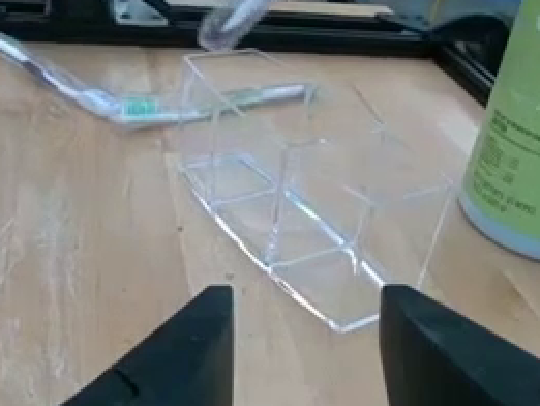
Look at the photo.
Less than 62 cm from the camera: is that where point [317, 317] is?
Yep
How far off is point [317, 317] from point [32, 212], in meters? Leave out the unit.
0.178
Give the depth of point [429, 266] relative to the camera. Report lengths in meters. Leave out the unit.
0.396
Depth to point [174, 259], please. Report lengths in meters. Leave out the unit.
0.367
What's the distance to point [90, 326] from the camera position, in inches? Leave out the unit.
12.4
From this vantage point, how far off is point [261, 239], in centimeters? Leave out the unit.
39.5
